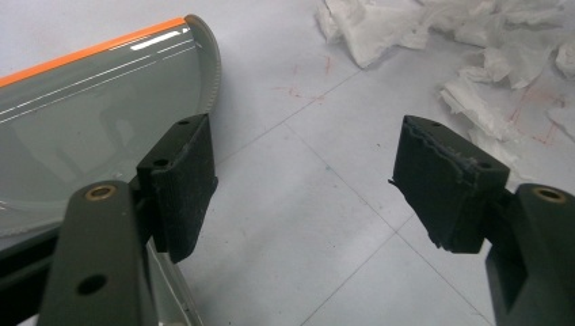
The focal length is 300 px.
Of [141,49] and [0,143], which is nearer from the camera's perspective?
[0,143]

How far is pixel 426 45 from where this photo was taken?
226 millimetres

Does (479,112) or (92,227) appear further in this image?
(479,112)

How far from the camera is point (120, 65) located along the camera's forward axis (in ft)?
0.674

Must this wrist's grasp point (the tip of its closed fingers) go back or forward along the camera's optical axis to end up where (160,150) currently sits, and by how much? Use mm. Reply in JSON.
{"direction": "back", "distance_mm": 24}

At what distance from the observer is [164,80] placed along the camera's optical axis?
20.2 centimetres

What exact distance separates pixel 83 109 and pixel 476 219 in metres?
0.219

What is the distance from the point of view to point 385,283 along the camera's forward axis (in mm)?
141

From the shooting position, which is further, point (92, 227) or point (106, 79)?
point (106, 79)

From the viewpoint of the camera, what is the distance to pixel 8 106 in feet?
0.609

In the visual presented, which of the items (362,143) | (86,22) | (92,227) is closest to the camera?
(92,227)

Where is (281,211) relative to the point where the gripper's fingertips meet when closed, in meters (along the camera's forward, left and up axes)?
(0.051, 0.008, -0.030)

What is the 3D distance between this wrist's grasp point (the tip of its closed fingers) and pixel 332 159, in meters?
0.071

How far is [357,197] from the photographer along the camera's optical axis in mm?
164

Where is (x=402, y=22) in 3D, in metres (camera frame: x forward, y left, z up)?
(0.238, -0.093, 0.114)

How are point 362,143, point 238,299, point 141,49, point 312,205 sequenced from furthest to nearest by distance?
point 141,49 > point 362,143 > point 312,205 > point 238,299

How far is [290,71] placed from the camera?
0.694 ft

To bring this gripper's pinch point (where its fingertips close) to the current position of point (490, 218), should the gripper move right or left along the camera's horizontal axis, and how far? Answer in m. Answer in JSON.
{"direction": "right", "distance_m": 0.046}

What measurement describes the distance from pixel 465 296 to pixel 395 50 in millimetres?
171

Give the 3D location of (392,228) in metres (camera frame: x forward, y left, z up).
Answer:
(0.155, -0.055, -0.035)

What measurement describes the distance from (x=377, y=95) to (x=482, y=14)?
0.130m

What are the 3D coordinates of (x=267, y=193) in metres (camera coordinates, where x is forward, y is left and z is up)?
(0.164, 0.011, -0.017)

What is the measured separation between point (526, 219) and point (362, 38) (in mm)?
201

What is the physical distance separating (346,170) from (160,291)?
4.44 inches

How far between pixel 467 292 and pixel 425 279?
0.065ft

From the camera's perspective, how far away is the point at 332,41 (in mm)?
228

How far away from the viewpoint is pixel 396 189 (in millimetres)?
167
